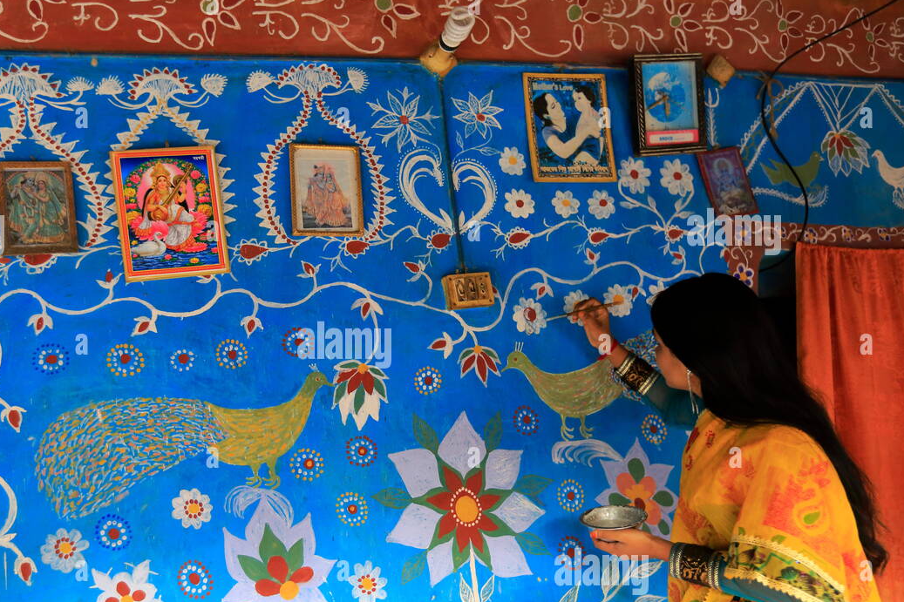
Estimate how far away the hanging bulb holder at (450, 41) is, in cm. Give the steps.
Opposite edges: (472, 9), (430, 72)
Real span ≈ 19.9 cm
Apparent span = sqrt((472 - 430)^2 + (72 - 9)^2) = 76 px
Focal length ≈ 770 px
Depth = focal length * real span / apparent span = 770 * 19.9 / 76 = 201.6 cm
